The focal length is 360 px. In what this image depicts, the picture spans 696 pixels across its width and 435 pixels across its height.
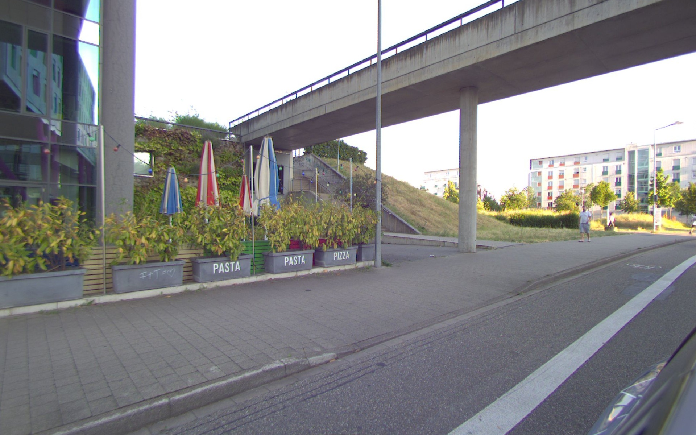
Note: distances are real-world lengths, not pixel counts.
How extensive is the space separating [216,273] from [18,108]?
9979 mm

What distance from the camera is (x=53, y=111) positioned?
12.0 metres

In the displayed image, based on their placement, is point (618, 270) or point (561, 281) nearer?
point (561, 281)

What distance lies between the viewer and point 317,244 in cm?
822

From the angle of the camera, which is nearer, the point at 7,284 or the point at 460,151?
the point at 7,284

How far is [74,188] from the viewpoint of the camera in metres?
12.1

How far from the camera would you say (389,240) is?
1725cm

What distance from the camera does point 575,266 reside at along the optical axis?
29.5ft

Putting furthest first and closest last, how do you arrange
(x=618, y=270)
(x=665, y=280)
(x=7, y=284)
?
(x=618, y=270) → (x=665, y=280) → (x=7, y=284)

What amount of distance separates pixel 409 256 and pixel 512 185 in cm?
6890

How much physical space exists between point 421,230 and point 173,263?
1559cm

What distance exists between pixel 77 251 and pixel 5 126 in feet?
30.8

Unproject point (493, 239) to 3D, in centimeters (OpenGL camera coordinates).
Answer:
(680, -115, -1631)

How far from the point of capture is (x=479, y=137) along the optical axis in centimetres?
1259

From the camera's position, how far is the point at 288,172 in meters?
23.9

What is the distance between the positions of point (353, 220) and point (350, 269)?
1094 mm

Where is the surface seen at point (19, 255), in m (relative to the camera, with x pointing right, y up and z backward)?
(-4.27, -0.54, -4.75)

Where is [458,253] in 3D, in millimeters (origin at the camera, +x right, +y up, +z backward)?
(3692, -1243, -11515)

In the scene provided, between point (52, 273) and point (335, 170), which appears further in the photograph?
point (335, 170)

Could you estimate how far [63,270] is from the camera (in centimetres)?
503

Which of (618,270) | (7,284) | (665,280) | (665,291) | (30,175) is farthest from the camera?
(30,175)

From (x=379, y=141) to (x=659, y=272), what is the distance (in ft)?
25.1

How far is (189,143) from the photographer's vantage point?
19509 mm
